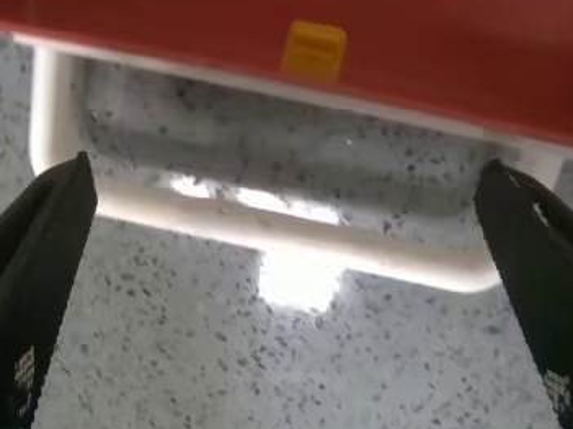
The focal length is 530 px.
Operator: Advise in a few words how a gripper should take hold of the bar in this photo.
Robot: Close the fingers around it firmly.
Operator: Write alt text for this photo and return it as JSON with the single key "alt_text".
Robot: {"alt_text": "A wrist-camera view of two dark gripper fingers near a white handle bar, with a red object above and a speckled grey surface below."}
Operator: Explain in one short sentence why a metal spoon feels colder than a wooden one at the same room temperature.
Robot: Metal conducts heat away from your hand faster than wood does.
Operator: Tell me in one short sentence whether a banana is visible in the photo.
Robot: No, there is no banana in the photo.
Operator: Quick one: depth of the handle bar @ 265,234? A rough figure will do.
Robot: 16 cm
